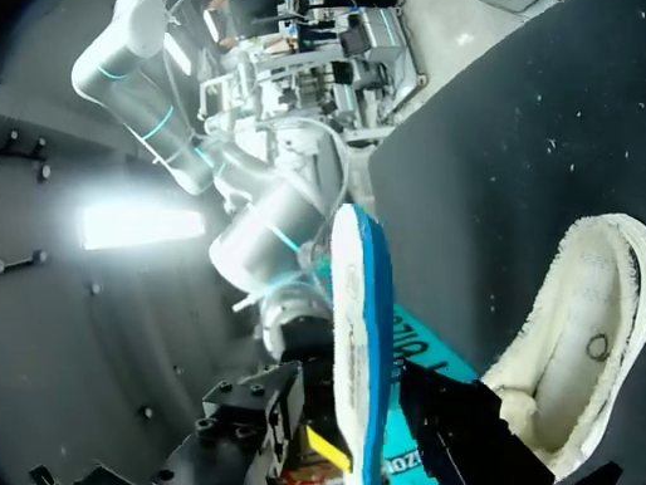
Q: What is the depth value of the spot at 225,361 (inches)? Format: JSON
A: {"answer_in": 186.3}
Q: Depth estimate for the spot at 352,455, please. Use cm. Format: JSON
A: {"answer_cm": 12.0}
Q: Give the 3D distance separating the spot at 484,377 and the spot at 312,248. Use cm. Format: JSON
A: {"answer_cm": 28.6}
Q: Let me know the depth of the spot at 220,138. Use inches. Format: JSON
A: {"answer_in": 21.0}
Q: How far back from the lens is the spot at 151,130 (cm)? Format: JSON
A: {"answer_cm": 44.3}
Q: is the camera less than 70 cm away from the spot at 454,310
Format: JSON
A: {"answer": true}
